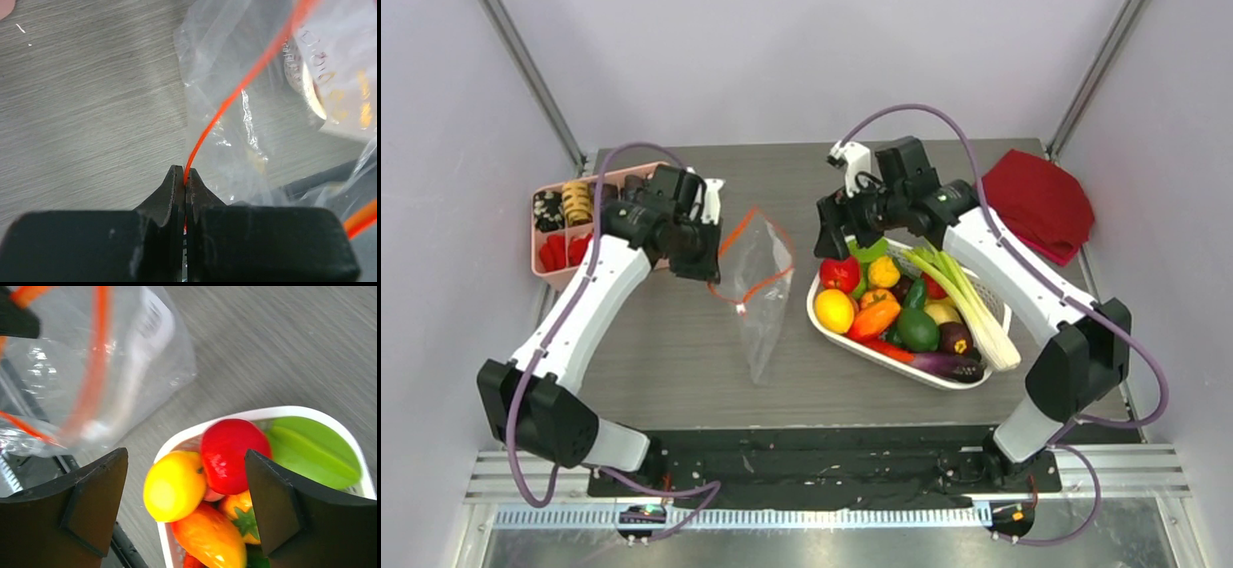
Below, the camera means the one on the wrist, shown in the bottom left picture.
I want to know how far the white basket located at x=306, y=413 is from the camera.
24.4 centimetres

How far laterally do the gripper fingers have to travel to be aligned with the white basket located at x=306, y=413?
right 12.7 centimetres

